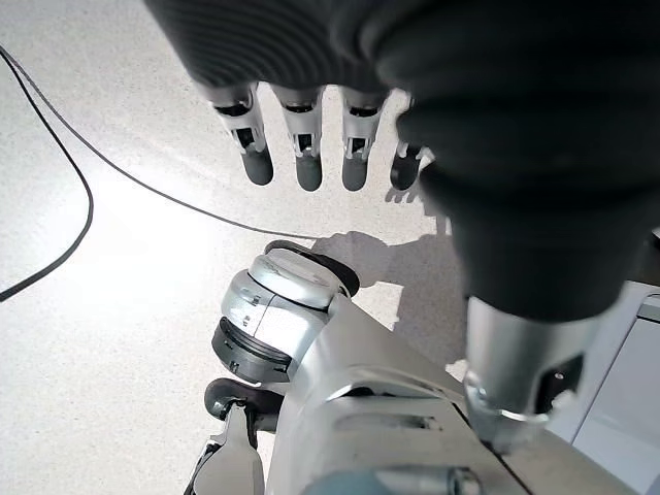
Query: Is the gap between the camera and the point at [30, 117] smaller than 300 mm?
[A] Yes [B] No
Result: [B] No
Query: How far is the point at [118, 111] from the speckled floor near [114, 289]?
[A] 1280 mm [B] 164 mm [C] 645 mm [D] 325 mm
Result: [D] 325 mm
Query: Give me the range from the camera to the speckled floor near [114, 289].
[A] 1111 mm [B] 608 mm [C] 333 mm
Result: [B] 608 mm
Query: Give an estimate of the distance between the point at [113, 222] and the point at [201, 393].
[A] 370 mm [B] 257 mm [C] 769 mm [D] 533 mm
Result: [A] 370 mm
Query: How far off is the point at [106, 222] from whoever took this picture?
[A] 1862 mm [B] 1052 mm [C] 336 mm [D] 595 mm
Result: [D] 595 mm
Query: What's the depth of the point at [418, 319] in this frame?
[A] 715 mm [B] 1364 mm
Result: [A] 715 mm
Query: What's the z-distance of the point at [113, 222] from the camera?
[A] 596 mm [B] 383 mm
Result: [A] 596 mm
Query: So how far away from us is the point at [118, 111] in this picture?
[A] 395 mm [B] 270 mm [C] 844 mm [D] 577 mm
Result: [D] 577 mm
